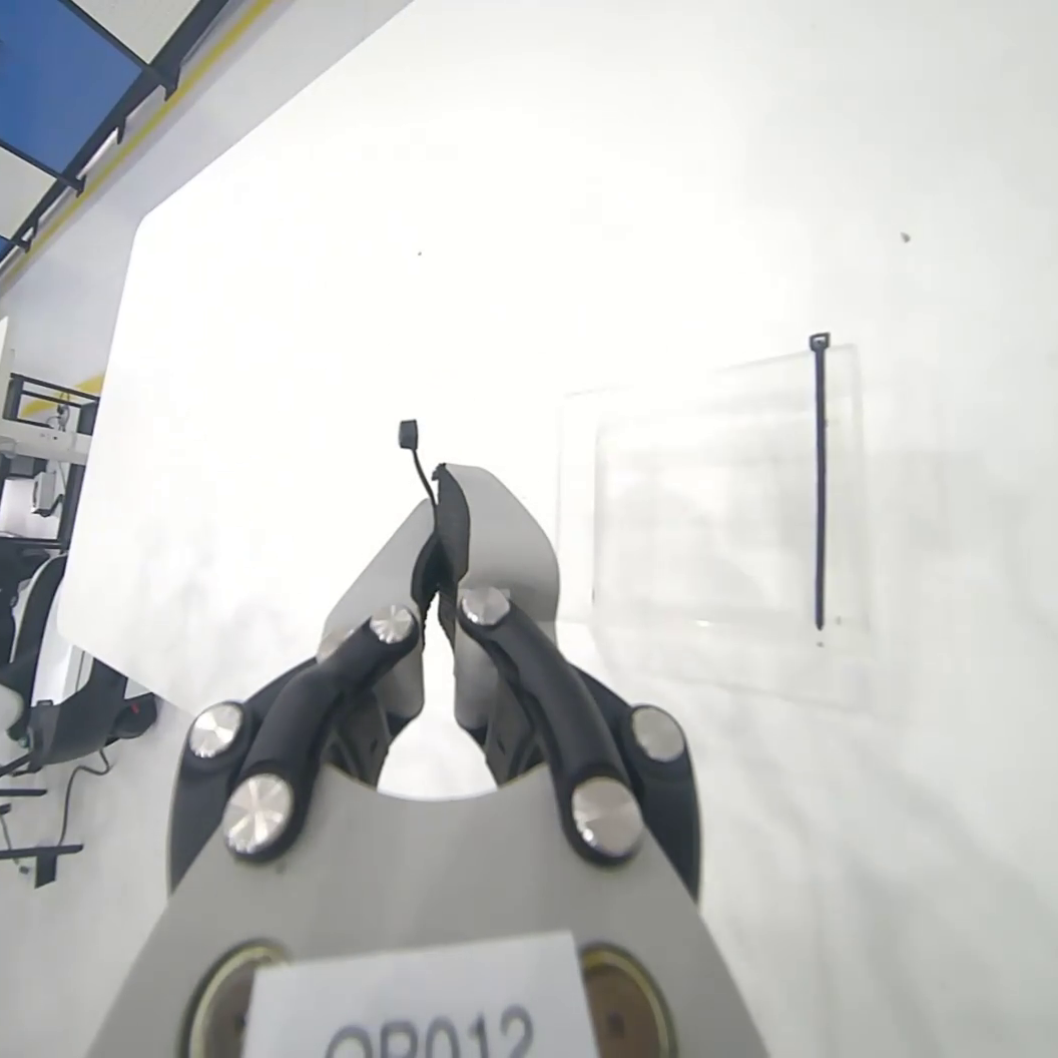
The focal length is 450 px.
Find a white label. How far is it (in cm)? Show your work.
Pixel: (493, 997)
Edges: (251, 995), (584, 995)
Size in pixels = 584 - 251 = 333 px
Physical size ≈ 3.3 cm
Depth = focal length · physical size / size in pixels = 450 · 3.3 / 333 = 4.5 cm
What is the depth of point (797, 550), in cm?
16.5
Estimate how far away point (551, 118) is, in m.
0.26
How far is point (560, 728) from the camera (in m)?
0.07
